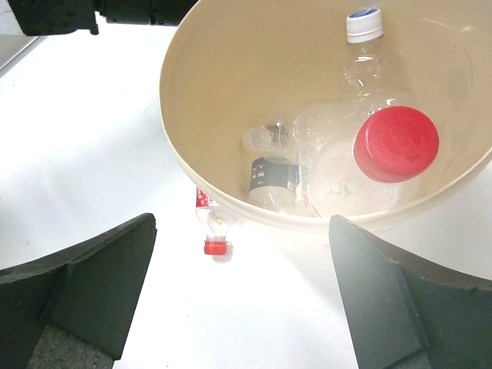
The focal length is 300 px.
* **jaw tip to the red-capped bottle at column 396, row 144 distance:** 78 millimetres
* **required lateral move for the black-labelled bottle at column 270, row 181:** Right
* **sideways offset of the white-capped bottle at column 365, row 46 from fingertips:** 107 millimetres right
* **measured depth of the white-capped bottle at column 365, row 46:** 273 millimetres
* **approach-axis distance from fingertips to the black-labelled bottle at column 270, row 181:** 157 millimetres
